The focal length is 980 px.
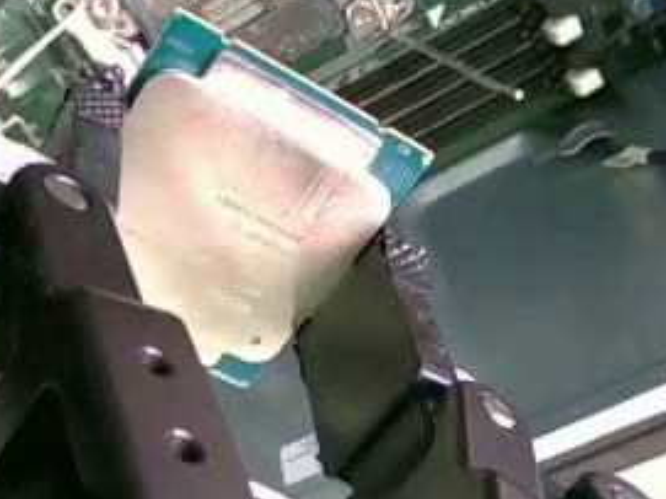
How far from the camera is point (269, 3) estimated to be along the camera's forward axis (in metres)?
0.323

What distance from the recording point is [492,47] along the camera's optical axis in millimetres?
341

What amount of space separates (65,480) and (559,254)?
24.5 centimetres

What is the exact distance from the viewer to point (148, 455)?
74 millimetres

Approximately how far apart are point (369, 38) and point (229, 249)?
7.86 inches

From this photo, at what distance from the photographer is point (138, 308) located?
92 mm

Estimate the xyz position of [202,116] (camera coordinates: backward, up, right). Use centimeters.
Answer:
(-13.7, 1.9, -1.8)

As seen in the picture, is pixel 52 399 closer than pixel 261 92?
Yes

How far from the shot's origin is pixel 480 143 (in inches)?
14.22

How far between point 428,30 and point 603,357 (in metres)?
0.132

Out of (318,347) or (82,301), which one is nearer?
(82,301)

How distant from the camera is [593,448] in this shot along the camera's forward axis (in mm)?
238

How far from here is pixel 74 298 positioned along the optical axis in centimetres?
8.8

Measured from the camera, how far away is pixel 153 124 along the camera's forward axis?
137mm

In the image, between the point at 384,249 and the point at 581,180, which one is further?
the point at 581,180

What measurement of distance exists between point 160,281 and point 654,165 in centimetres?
20.9

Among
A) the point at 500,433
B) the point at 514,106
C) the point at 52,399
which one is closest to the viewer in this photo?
the point at 52,399

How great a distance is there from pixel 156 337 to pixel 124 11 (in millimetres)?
248

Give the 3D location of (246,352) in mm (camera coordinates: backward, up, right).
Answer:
(-161, -17, -14)

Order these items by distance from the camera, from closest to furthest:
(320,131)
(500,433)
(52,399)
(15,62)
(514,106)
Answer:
(52,399) < (500,433) < (320,131) < (15,62) < (514,106)

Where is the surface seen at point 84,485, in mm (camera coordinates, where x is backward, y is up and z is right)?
(-75, -19, -20)

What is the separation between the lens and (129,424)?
7.6 centimetres

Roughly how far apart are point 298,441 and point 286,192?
15.7 cm
